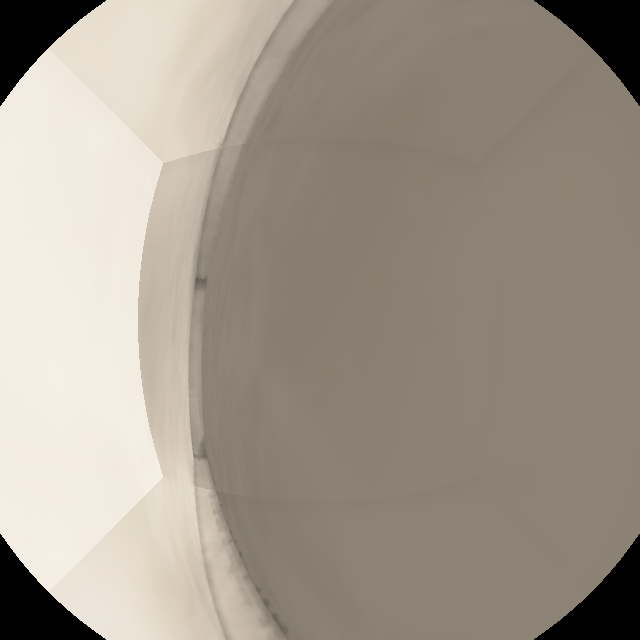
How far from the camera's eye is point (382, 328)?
0.16m

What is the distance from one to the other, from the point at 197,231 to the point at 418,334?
2.46 metres

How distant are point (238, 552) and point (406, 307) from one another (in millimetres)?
1797

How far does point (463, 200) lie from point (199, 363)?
4.48m

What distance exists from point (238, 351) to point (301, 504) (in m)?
0.44

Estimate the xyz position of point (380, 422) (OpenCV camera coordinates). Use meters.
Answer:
(0.042, 0.072, 0.148)

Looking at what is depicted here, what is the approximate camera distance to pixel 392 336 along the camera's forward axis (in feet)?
0.48

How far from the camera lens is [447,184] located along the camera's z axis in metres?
0.11

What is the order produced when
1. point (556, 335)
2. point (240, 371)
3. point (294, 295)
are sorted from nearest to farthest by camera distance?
point (556, 335) → point (294, 295) → point (240, 371)

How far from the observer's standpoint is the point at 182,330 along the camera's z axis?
71.30 inches

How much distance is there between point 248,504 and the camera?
19.60 inches

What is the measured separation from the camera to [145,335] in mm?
448

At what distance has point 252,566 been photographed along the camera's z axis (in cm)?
55.5

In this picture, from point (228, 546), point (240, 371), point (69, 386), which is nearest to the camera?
point (69, 386)

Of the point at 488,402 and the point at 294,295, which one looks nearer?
the point at 488,402

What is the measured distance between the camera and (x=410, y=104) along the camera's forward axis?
0.419 feet

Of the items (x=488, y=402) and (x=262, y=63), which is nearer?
(x=488, y=402)

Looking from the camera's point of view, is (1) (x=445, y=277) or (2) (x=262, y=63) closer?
(1) (x=445, y=277)

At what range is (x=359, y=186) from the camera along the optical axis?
0.19m

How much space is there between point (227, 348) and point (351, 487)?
720 mm

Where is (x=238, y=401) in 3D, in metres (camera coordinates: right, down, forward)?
(-0.219, 0.219, 0.571)

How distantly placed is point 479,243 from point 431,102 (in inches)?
5.21

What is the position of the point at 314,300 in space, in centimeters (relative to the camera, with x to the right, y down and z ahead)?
(-0.6, -2.1, 24.5)
